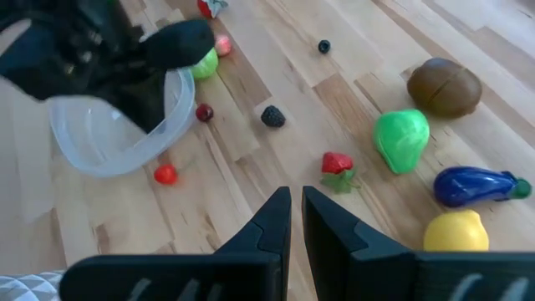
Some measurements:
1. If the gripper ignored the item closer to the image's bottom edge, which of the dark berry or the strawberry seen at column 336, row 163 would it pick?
the dark berry
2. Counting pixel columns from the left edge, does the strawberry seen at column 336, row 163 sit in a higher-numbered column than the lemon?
no
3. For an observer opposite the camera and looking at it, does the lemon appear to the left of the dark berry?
yes
